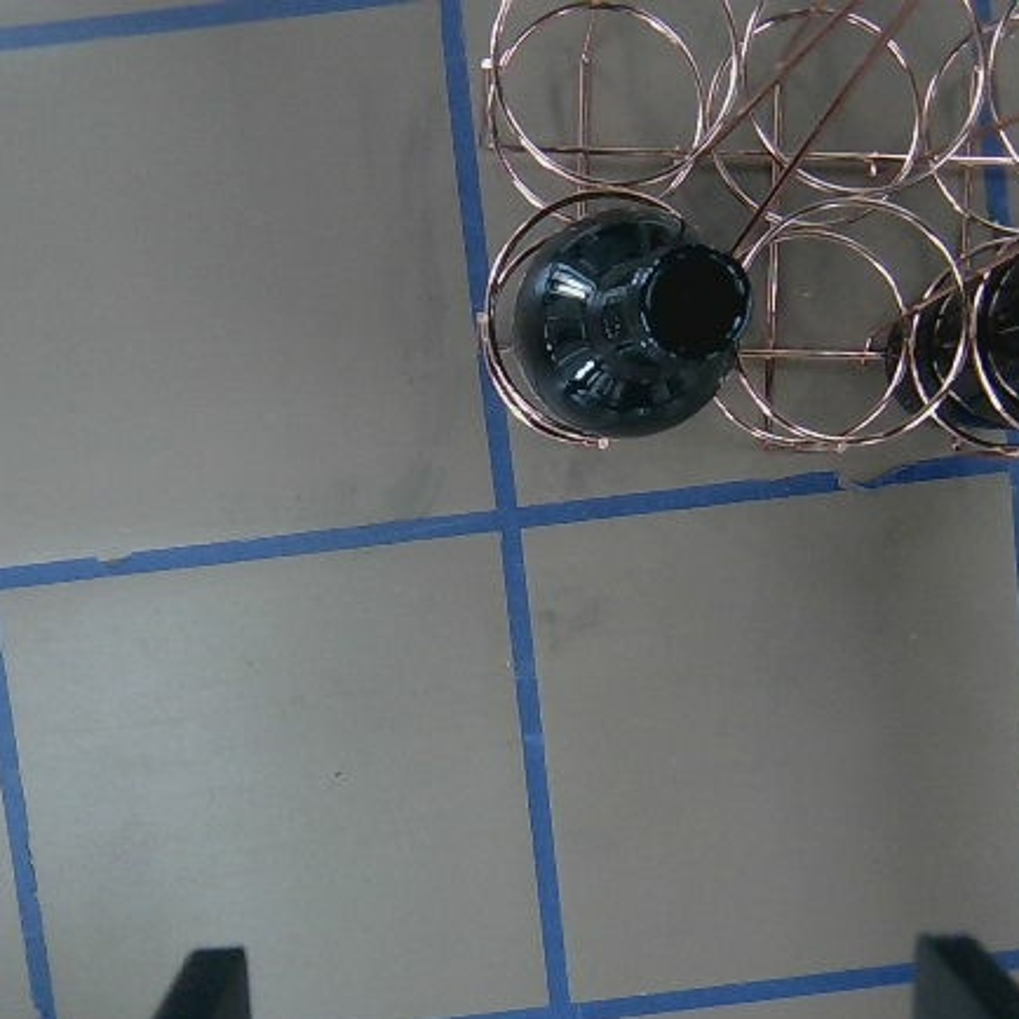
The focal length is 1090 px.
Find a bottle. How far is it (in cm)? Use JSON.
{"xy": [632, 311], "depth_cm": 28.2}
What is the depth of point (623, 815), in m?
0.519
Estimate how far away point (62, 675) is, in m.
0.511
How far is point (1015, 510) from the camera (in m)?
0.509
